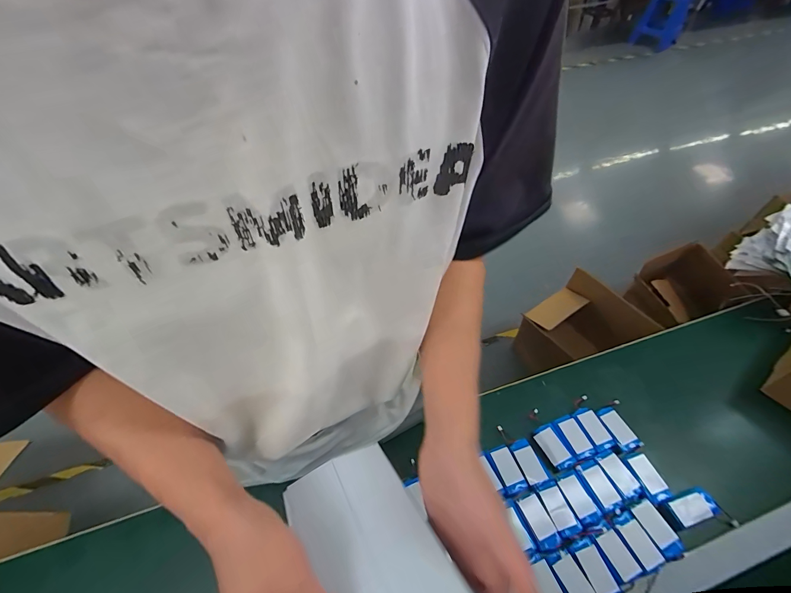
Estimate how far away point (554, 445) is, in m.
0.561
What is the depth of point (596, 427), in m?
0.576
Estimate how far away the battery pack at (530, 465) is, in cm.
55.0
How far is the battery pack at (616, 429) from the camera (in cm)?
57.7
